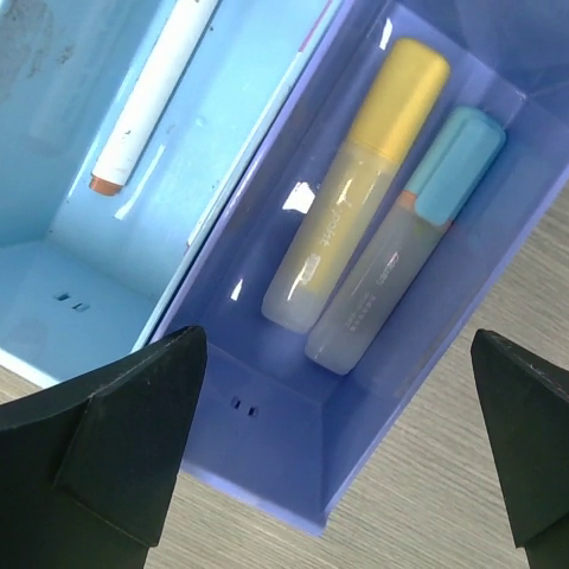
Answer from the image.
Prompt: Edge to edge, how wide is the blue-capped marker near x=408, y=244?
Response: 2 centimetres

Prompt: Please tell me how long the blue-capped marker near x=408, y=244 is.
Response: 12 centimetres

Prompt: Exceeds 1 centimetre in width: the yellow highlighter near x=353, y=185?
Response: Yep

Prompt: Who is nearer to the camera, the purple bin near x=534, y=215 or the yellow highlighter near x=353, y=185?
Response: The purple bin

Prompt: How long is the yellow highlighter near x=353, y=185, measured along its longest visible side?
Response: 12 centimetres

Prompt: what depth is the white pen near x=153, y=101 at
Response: 18 centimetres

